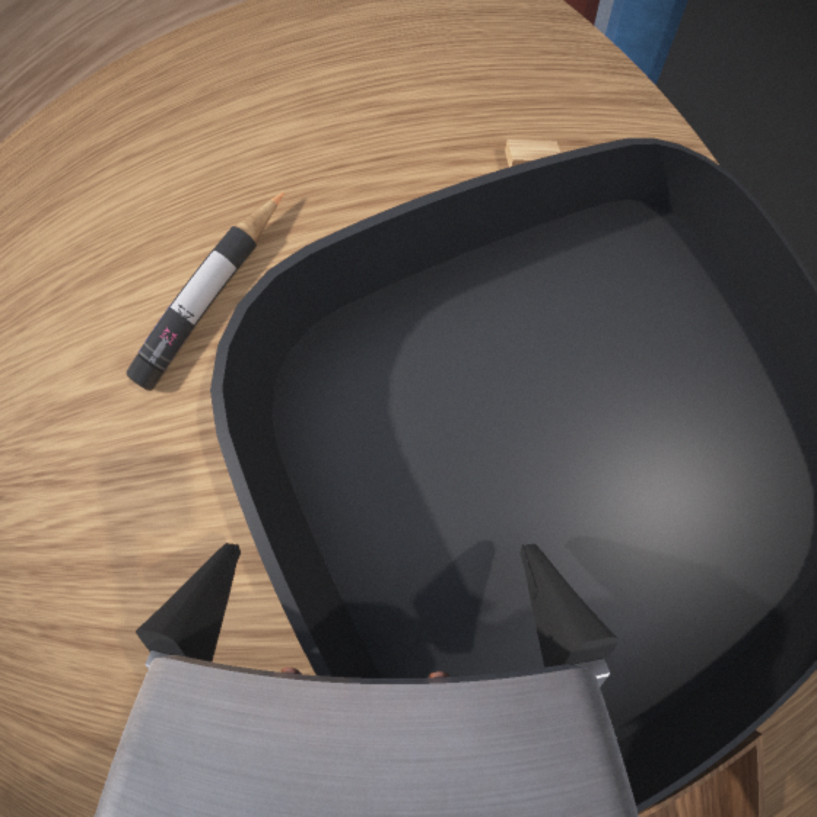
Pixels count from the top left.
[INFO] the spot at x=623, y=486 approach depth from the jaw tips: 24 mm
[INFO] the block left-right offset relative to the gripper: Right 80 mm
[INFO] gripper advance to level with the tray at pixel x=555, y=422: 45 mm
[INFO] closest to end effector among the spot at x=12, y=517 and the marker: The marker
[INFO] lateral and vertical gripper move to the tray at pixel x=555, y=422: Right 73 mm; up 27 mm
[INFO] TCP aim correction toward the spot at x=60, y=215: Left 289 mm; up 152 mm
